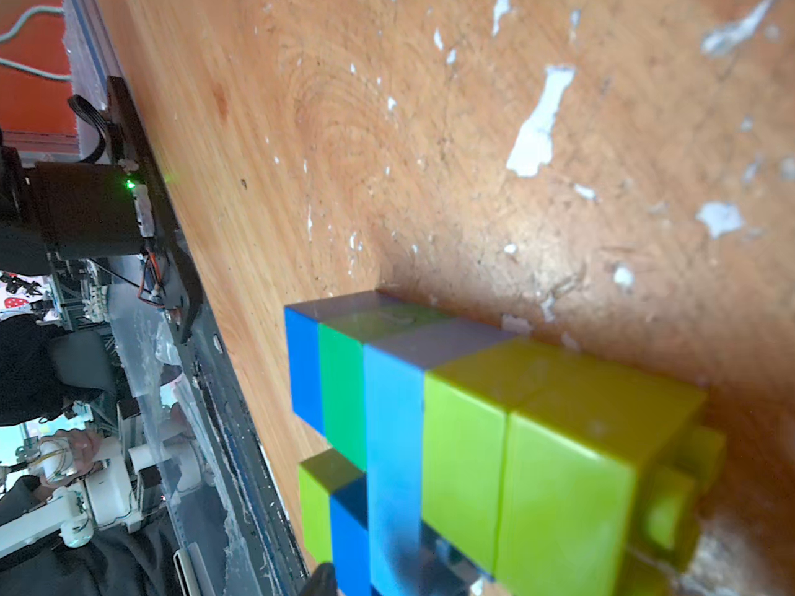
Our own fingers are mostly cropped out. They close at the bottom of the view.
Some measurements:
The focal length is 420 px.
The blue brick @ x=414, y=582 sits 0.2 inches from the gripper's fingertips.
